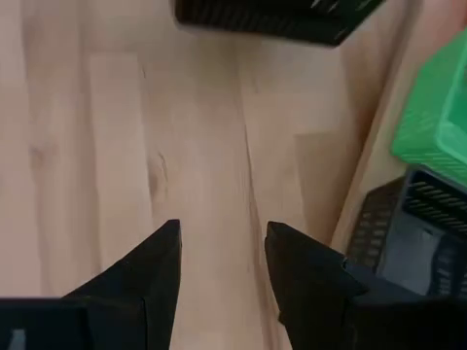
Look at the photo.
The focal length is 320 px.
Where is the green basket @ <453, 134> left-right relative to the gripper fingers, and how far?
Seen from the wrist camera, the green basket @ <453, 134> is offset from the fingertips by 24.4 cm to the right.
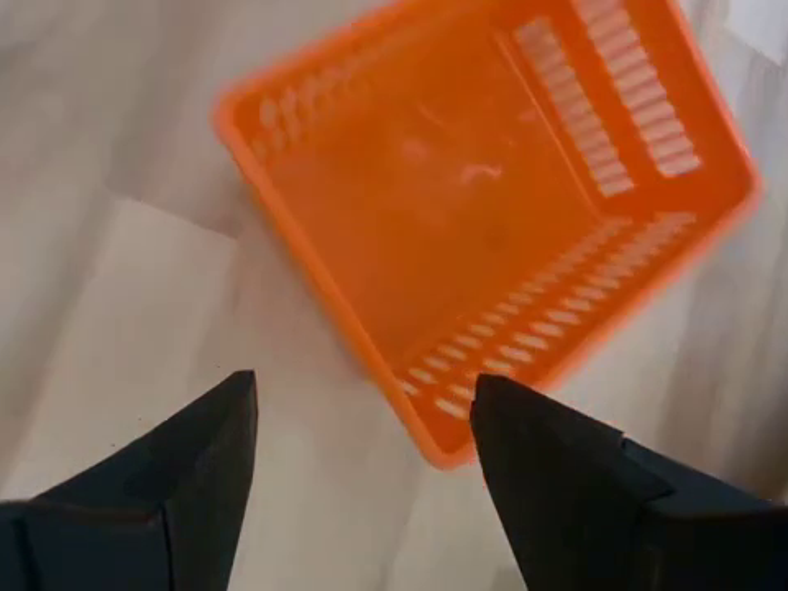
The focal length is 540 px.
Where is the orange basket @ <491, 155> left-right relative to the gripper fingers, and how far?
Seen from the wrist camera, the orange basket @ <491, 155> is offset from the fingertips by 5.7 cm to the right.
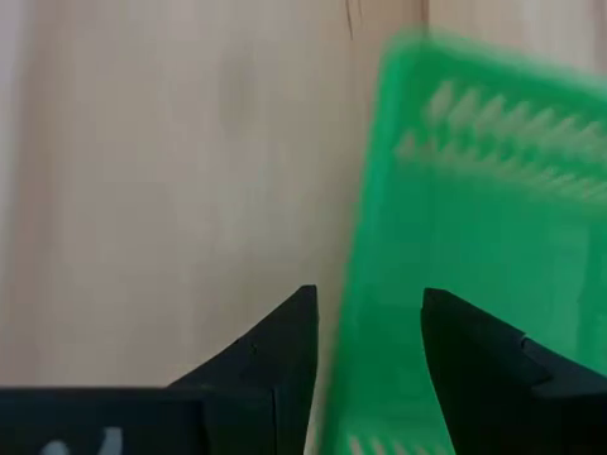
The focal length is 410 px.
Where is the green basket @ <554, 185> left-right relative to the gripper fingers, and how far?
Seen from the wrist camera, the green basket @ <554, 185> is offset from the fingertips by 7.7 cm to the right.
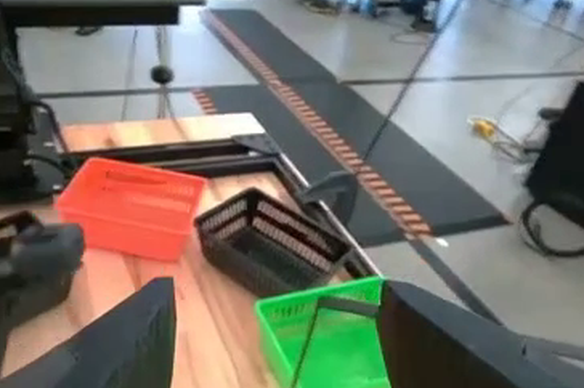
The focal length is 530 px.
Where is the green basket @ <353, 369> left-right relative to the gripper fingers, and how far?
Seen from the wrist camera, the green basket @ <353, 369> is offset from the fingertips by 10.6 cm to the right.
